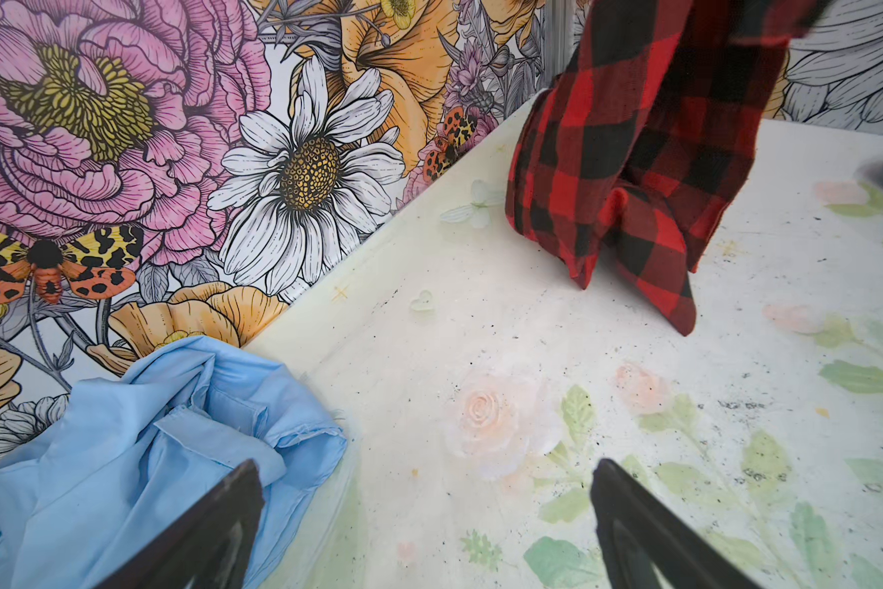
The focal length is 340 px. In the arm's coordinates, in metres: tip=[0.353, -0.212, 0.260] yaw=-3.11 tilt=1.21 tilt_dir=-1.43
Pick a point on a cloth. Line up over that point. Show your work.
Cloth: pixel (151, 434)
Where the gripper would land: (514, 567)
Error right in the image ~ -0.312 m
Error up in the image ~ 0.096 m
Image right, in the arm's axes = (cos(yaw), sin(yaw)) = (cos(-3.11), sin(-3.11)) = (-1.000, -0.032)
Image up, in the arm's axes = (-sin(yaw), cos(yaw)) = (0.032, -1.000)
Move = error right * image right + error up * image up = -0.312 * (-1.000, -0.032) + 0.096 * (0.032, -1.000) = (0.315, -0.086) m
New position = tip + move = (0.353, -0.212) + (0.315, -0.086) = (0.668, -0.298) m
Length of the move = sqrt(0.315**2 + (-0.086)**2) = 0.327 m
Lined up already (within 0.02 m)? 0.327 >= 0.02, so no
